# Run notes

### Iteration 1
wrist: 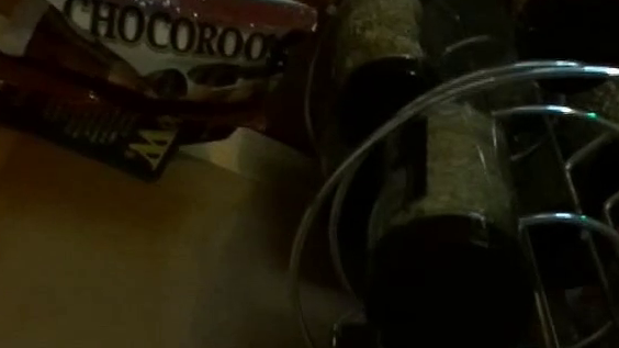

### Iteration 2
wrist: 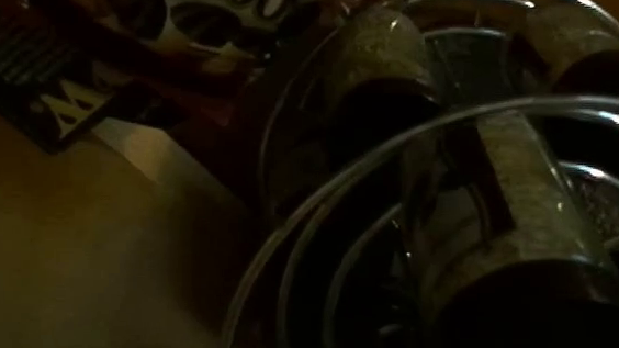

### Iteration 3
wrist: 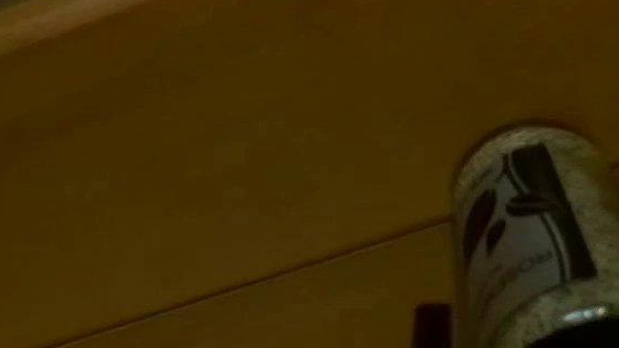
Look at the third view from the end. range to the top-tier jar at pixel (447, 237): 203 millimeters.
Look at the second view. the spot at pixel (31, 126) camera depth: 287 millimeters.
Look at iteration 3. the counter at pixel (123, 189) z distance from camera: 221 millimeters.
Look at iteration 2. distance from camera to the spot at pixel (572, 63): 270 millimeters.
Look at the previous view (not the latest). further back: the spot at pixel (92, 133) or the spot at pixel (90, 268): The spot at pixel (92, 133).
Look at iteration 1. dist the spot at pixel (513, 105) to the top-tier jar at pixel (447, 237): 87 millimeters.
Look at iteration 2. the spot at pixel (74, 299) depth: 260 millimeters.
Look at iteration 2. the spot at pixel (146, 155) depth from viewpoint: 340 millimeters.
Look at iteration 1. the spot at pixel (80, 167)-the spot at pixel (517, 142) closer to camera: The spot at pixel (517, 142).
